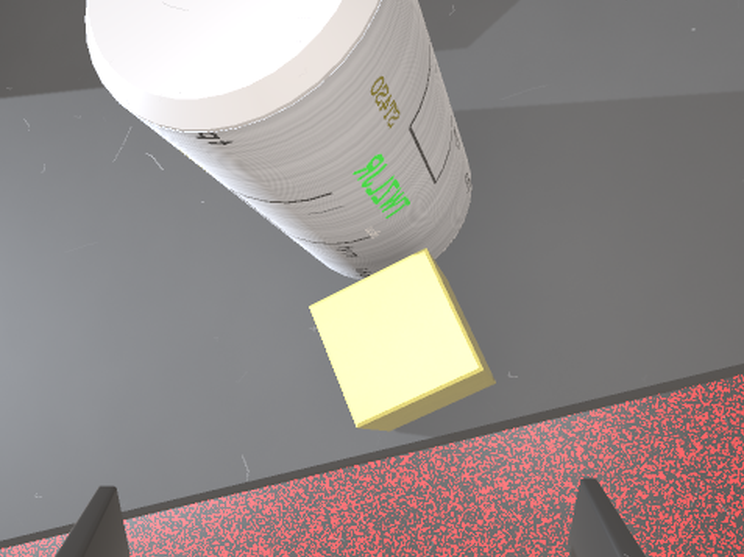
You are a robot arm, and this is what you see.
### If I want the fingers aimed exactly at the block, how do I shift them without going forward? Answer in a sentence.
Translate 1.5 cm right and 2.2 cm up.

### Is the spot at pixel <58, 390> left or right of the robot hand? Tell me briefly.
Looks like left.

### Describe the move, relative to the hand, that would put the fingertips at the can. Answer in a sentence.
The move is 1.0 cm left, 9.6 cm up and 0.6 cm forward.

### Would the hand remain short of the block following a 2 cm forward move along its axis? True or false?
true

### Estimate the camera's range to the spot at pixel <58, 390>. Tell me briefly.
Around 25.7 cm.

